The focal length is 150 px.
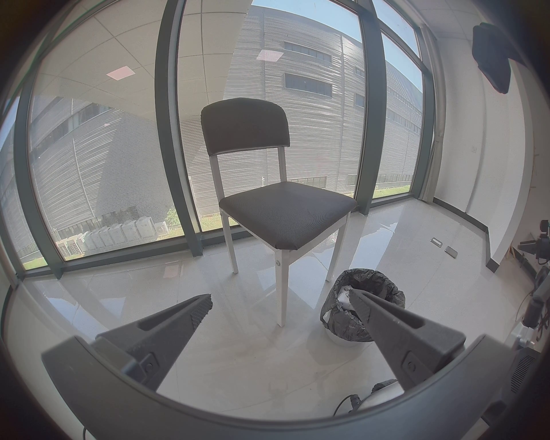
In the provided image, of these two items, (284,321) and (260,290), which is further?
(260,290)

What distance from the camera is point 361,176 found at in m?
1.25

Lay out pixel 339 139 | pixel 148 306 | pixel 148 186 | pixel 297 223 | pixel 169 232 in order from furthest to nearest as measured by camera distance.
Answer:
1. pixel 339 139
2. pixel 169 232
3. pixel 148 186
4. pixel 148 306
5. pixel 297 223

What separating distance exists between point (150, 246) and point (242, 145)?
0.91m

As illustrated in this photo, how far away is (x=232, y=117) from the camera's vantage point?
17.62 inches

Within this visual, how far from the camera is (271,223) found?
0.35 metres

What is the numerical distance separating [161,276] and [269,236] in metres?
0.80

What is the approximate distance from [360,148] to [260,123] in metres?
1.08

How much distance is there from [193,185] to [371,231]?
4.423 ft

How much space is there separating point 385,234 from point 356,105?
1099 millimetres

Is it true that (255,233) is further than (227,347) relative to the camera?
No

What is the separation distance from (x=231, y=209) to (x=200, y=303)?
39.5 cm

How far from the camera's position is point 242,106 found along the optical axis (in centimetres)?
45.8

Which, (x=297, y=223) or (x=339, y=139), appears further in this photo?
(x=339, y=139)

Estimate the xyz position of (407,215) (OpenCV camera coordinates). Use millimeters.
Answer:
(1482, -59, 1315)

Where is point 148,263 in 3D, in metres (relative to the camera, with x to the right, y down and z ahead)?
(-0.828, 0.281, 0.768)

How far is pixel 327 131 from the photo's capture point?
38.25 inches

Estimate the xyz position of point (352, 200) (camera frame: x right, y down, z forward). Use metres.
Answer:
(0.271, -0.073, 0.483)

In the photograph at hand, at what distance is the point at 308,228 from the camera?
0.33 m

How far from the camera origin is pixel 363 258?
83.1 cm

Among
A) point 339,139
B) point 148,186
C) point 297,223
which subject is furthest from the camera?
point 339,139

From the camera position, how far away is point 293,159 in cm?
98.3

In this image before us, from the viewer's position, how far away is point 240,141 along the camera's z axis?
0.50 metres
